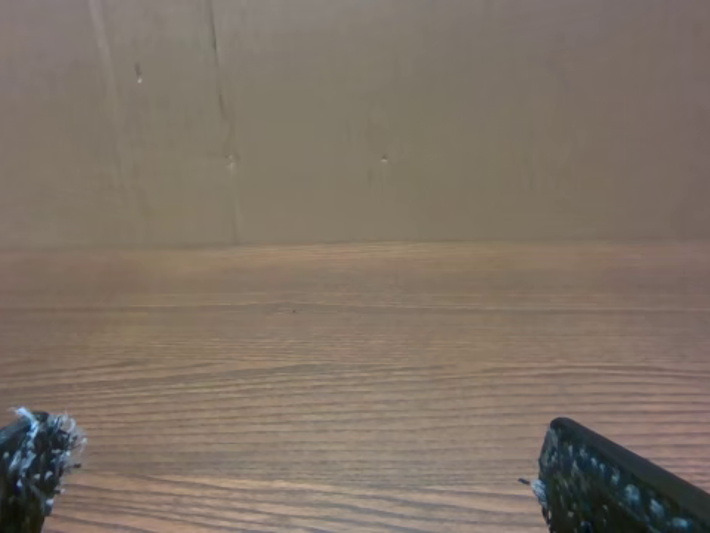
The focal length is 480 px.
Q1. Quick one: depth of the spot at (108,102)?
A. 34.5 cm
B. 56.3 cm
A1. B. 56.3 cm

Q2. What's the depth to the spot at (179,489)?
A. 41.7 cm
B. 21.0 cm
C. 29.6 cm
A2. C. 29.6 cm

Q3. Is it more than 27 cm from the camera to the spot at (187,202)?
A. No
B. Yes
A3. B. Yes

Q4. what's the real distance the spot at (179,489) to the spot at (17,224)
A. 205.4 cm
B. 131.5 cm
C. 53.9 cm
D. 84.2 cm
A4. C. 53.9 cm

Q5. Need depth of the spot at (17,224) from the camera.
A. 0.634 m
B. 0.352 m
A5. A. 0.634 m

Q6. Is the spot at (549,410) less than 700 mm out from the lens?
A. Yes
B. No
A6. A. Yes

